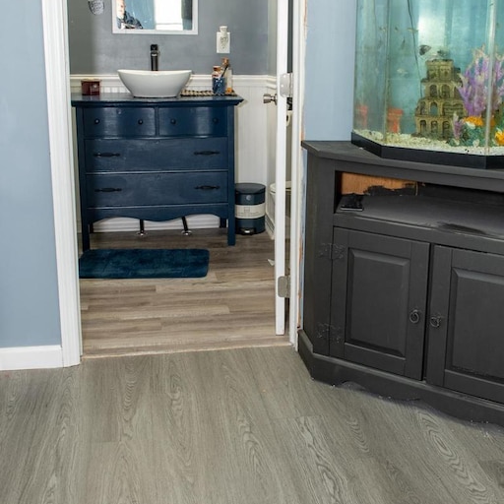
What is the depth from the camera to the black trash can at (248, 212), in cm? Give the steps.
Edge pixels: (250, 182), (250, 235)
Actual size parallel to the image plane ≈ 34.9 cm
Apparent size = 235 - 182 = 53 px
Focal length ≈ 730 px
Depth = focal length · actual size / apparent size = 730 · 34.9 / 53 = 480.7 cm
